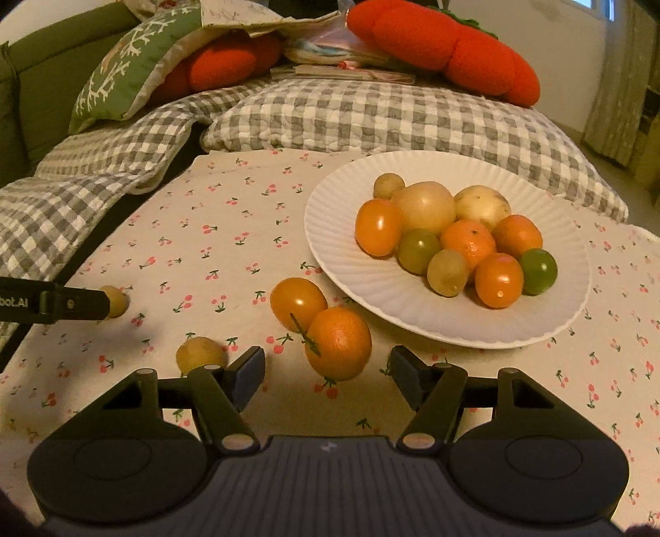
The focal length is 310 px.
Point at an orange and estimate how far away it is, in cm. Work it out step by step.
Position in the image: (338, 338)
Endpoints: (320, 375), (356, 313)
Size in the image = √((356 - 320)² + (375 - 313)²) = 72 px
Actual size ≈ 3.7 cm
Distance from the camera = focal length · actual size / size in the image = 310 · 3.7 / 72 = 15.9 cm
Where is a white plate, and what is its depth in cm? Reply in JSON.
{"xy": [399, 297], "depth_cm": 16.7}
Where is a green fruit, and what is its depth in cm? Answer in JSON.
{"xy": [539, 265], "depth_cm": 14.7}
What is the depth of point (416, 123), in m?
0.317
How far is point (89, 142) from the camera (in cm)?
40.0
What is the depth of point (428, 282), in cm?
18.8
